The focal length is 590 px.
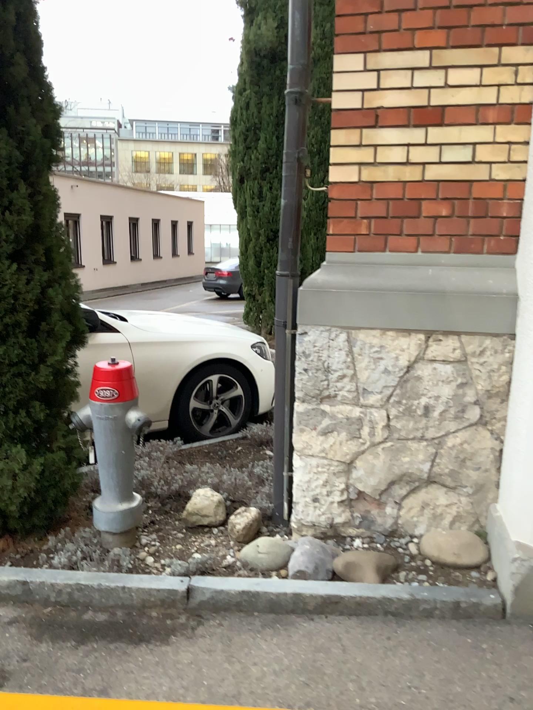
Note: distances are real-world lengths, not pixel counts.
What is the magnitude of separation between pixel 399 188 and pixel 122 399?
1468 mm

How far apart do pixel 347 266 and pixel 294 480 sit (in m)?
0.97

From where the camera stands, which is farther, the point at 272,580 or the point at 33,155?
the point at 33,155

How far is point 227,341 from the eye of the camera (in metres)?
4.62

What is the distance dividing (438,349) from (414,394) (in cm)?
21

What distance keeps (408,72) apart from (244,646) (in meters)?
2.24

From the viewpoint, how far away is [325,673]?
1.90m

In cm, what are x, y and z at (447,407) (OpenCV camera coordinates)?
(75, 25, 245)

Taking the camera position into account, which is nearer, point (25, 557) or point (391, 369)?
point (391, 369)

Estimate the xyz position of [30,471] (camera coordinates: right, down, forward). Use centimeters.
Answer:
(-106, 56, 265)

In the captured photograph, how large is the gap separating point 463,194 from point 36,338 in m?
1.95

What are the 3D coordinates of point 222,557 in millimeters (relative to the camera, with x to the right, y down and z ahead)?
(-194, 944, 2643)

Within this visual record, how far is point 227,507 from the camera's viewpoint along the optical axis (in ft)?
10.4

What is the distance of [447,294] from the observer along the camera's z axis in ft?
7.77

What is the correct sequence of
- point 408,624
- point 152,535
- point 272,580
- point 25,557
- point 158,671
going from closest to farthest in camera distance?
point 158,671
point 408,624
point 272,580
point 25,557
point 152,535

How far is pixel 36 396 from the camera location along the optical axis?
2715 millimetres

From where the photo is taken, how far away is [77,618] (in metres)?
2.24

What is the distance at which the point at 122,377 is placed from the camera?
255 centimetres

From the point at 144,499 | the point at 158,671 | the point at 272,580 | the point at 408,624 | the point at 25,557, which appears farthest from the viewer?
the point at 144,499

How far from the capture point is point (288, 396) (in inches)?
111

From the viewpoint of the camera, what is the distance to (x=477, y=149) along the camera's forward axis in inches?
91.6

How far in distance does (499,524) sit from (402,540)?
437mm
